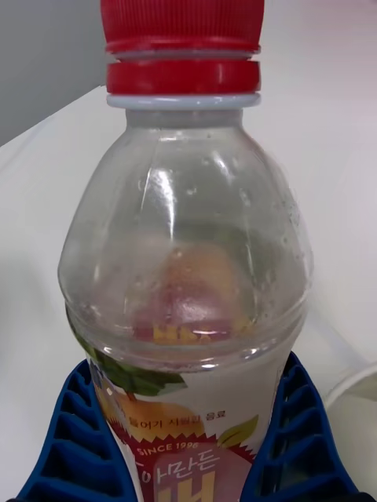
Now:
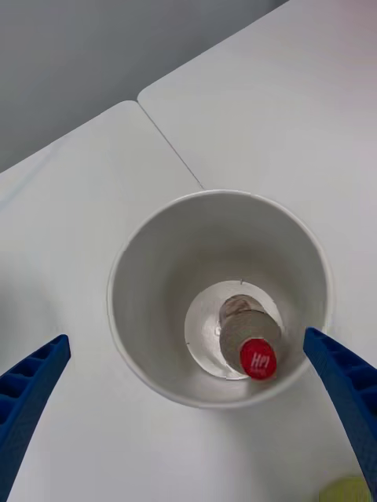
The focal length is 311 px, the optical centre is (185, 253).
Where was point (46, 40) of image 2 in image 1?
[17, 27]
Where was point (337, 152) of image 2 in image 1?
[299, 118]
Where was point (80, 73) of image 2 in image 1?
[53, 62]
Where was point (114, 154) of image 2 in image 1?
[90, 134]
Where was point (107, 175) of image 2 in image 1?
[85, 154]
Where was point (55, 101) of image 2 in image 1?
[29, 90]
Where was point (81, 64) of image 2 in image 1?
[53, 53]
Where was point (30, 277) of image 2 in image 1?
[13, 254]
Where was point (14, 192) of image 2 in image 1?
out of view
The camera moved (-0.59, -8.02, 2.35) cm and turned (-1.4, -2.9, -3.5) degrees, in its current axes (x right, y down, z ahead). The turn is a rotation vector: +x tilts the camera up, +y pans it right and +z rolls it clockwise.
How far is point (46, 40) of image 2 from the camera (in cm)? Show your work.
Same point in image 1: (17, 27)
Lens distortion: too large to triangulate
Depth by eye ≈ 68.3 cm
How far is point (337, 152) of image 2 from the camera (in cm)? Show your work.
Same point in image 1: (299, 118)
Lens distortion: small
Without the rotation = (299, 118) rotated by (1.4, 2.9, 3.5) degrees = (327, 114)
Shift in y = 114 - 152 = -38 px
Pixels from centre = 114 - 253 = -139 px
Depth = (focal length · move down - pixels from centre · move ahead) / shift = (311 · (-8.02) - (-139) · 2.35) / (-38) = (-2494.22 - (-326.65)) / (-38) = -2167.57 / (-38) = 57.0 cm
